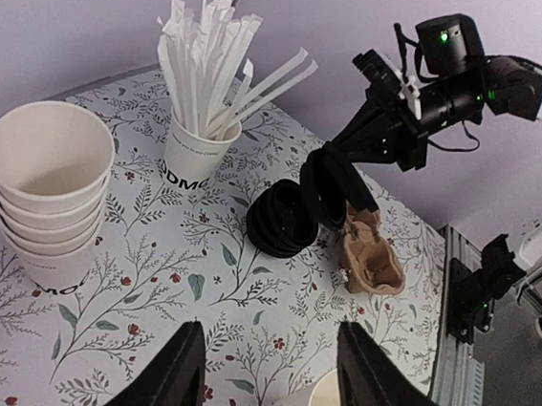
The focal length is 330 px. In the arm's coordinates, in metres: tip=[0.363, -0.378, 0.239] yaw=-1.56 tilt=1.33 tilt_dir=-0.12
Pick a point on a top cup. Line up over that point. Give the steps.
Top cup: pixel (49, 150)
Going straight down, the gripper lands at: (158, 404)
Error right in the image ≈ -0.140 m
Error up in the image ≈ 0.130 m
Image right, in the arm's axes = (cos(yaw), sin(yaw)) = (cos(-1.56), sin(-1.56)) = (0.011, -1.000)
Image up, in the arm's axes = (-sin(yaw), cos(yaw)) = (1.000, 0.011)
Move = error right × image right + error up × image up = -0.140 × (0.011, -1.000) + 0.130 × (1.000, 0.011) = (0.128, 0.141) m
Goal = tip + move = (0.363, -0.378) + (0.128, 0.141) = (0.491, -0.237) m
Distance to move = √(0.128² + 0.141²) = 0.190 m
Already lined up (within 0.02 m)? 0.190 ≥ 0.02, so no
